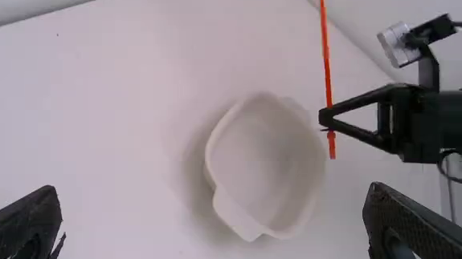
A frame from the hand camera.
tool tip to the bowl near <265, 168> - 13.3 inches
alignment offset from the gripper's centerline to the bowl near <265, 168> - 2.8 inches to the right, 8.2 inches down
